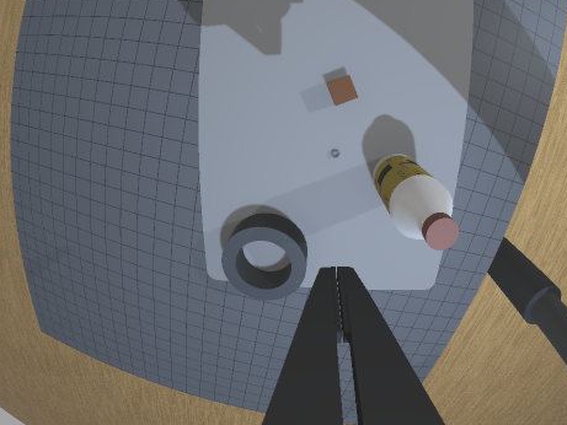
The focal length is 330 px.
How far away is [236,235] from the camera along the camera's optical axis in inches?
16.58

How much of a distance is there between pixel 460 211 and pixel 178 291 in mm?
466

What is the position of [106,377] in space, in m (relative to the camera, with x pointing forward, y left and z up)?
(1.945, 1.301, -1.203)

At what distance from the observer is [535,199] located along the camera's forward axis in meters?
1.18

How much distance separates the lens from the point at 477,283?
470 millimetres

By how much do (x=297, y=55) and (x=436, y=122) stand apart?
0.659 feet

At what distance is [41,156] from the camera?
46.8cm

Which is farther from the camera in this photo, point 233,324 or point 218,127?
point 233,324

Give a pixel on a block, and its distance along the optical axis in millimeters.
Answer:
(342, 90), 359 millimeters

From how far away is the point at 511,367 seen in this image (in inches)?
62.28

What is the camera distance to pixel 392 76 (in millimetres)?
372

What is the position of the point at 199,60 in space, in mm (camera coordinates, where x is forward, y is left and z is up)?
(389, 114, 196)

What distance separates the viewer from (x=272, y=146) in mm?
422

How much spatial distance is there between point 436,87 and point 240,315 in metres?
0.46

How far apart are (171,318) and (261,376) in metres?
0.20

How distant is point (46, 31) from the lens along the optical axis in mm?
387

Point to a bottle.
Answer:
(416, 202)
